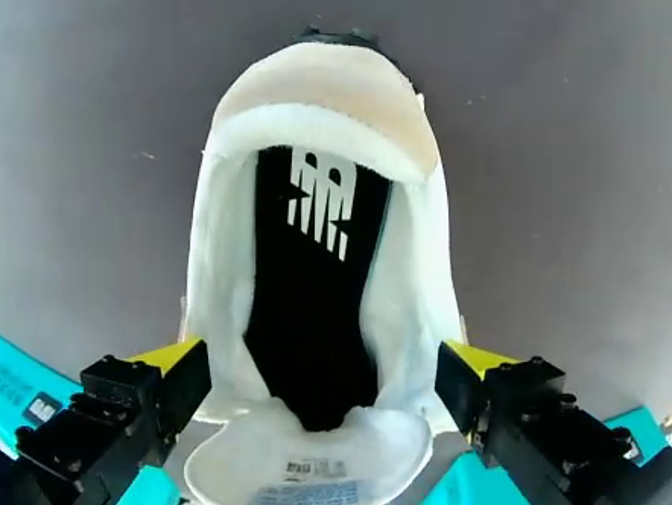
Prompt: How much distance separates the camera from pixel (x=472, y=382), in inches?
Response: about 3.3 inches

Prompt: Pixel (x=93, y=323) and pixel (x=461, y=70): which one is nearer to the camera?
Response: pixel (x=461, y=70)

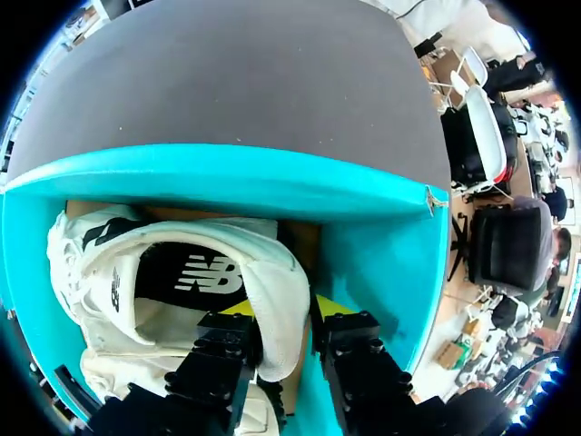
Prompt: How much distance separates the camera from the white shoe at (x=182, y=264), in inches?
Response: about 4.9 inches

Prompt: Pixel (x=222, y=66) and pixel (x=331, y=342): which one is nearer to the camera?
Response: pixel (x=331, y=342)

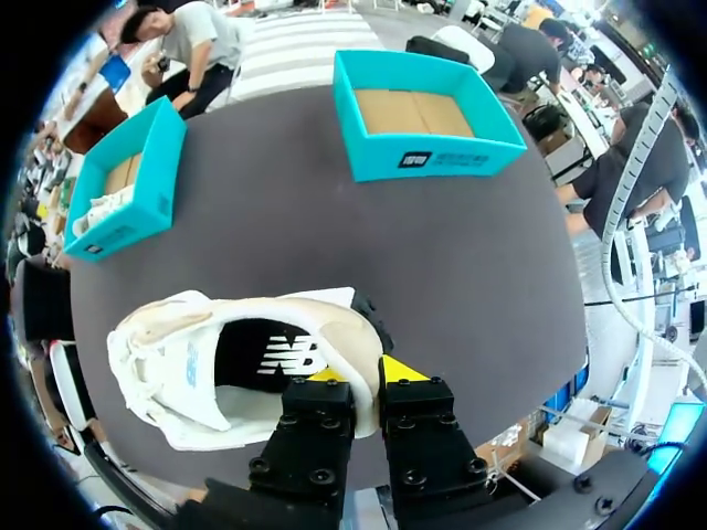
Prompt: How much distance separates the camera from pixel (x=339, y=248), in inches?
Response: about 16.2 inches

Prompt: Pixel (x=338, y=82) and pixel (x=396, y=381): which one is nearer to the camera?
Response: pixel (x=396, y=381)

